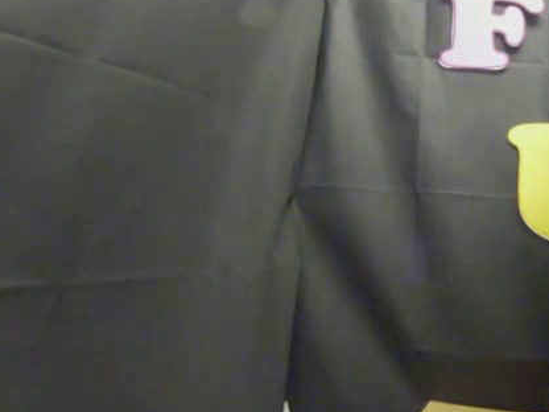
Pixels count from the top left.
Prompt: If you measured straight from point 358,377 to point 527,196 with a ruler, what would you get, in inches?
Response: 25.8in

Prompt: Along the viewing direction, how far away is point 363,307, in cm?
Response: 99.0cm

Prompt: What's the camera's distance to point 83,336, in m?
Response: 0.654m

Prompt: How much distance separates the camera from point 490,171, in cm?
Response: 87.0cm

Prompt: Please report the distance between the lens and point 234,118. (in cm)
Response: 94.7cm

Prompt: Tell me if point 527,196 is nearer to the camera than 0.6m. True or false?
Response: false

